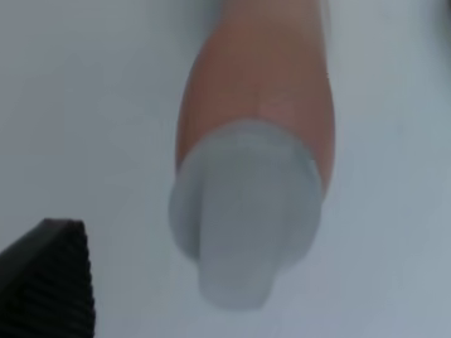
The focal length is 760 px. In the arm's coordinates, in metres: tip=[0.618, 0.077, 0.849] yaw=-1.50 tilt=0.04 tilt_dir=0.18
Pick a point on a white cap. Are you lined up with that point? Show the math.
White cap: pixel (245, 212)
Where the gripper would land: (330, 181)
Error right in the picture ≈ -0.015 m
Error up in the picture ≈ -0.001 m
Picture right, in the arm's axes = (cos(yaw), sin(yaw)) = (cos(-1.50), sin(-1.50)) = (0.071, -0.997)
Picture up, in the arm's axes = (-sin(yaw), cos(yaw)) = (0.997, 0.071)
Move = error right × picture right + error up × picture up = -0.015 × (0.071, -0.997) + (-0.001) × (0.997, 0.071) = (-0.002, 0.015) m
Goal = tip + move = (0.618, 0.077) + (-0.002, 0.015) = (0.616, 0.092) m
Length of the move = √((-0.002)² + 0.015²) = 0.015 m
Lined up (within 0.02 m)? 0.015 < 0.02, so yes
